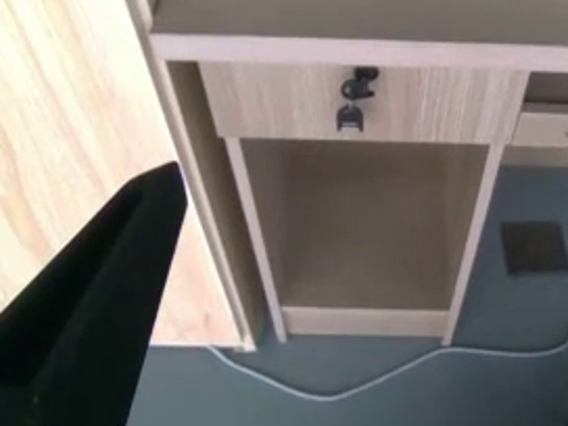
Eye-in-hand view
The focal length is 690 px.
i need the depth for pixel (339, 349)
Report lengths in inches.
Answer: About 45.5 in from the camera.
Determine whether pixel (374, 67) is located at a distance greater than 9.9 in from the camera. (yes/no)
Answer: Yes
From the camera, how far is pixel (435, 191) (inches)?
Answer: I'd say 45.3 in.
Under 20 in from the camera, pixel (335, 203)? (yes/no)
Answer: No
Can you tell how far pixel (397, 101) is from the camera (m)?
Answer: The camera is 0.631 m from pixel (397, 101).
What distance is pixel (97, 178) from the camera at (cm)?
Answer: Pixel (97, 178) sits about 74.6 cm away.
